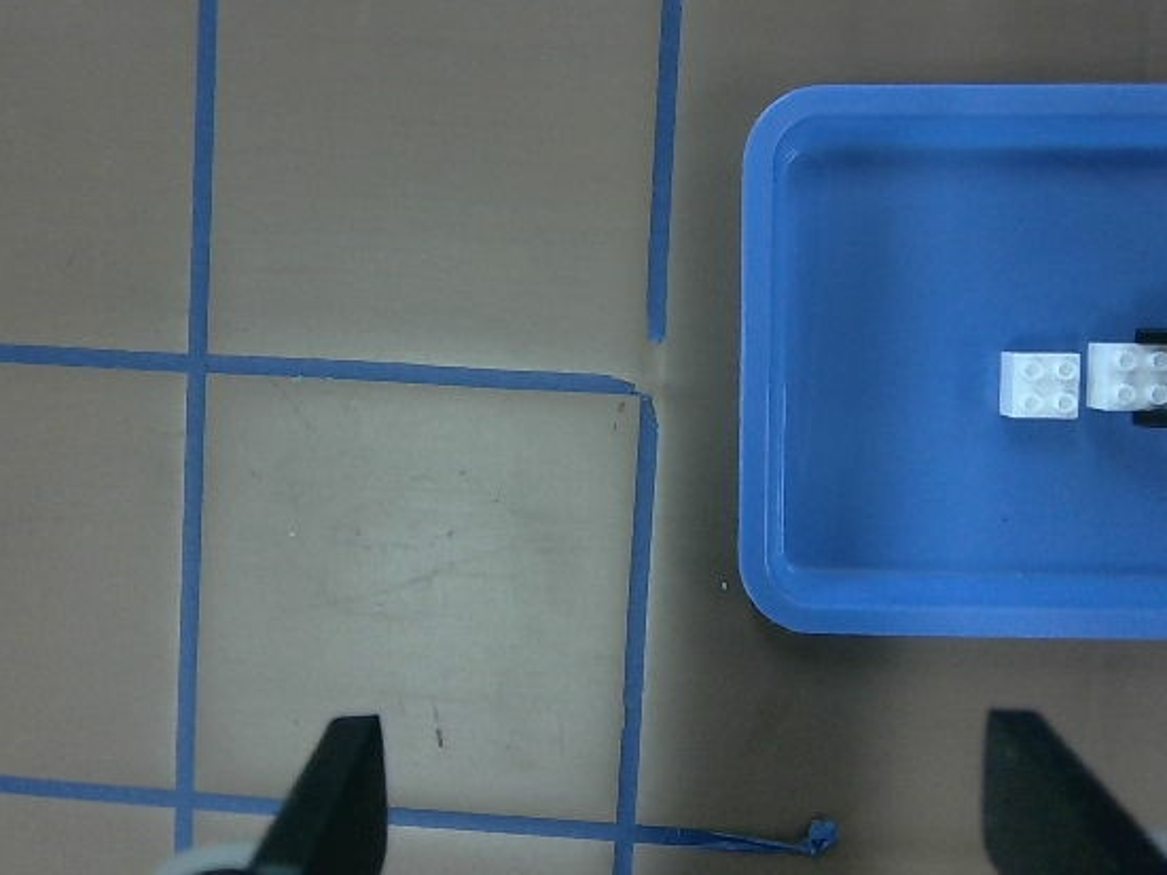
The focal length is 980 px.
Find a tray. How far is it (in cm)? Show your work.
Pixel: (990, 611)
Edges: (1012, 85), (1012, 636)
Size in the image = 636 − 85 = 551 px
Physical size ≈ 26.4 cm
Distance from the camera = focal length × physical size ÷ size in the image = 980 × 26.4 ÷ 551 = 47.0 cm
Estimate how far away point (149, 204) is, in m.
0.519
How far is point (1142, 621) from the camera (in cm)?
47.8
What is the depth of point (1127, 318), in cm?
49.7
